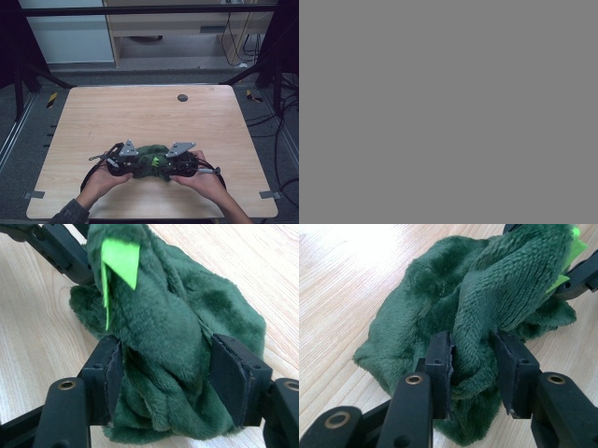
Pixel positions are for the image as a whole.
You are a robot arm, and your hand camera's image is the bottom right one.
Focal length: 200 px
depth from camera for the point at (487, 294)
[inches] Somewhere near 3.4 inches.
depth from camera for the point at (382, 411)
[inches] Somewhere near 2.6 inches.
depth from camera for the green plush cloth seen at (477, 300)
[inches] Somewhere near 3.4 inches.
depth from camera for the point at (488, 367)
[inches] Somewhere near 3.7 inches.
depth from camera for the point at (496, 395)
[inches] Somewhere near 5.4 inches.
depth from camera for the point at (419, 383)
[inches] Somewhere near 2.7 inches.
